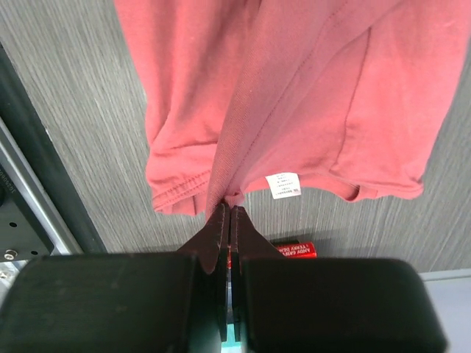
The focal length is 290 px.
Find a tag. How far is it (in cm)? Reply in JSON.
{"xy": [285, 185], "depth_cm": 25.2}
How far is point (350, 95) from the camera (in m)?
0.207
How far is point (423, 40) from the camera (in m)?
0.185
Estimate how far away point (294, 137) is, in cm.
21.5
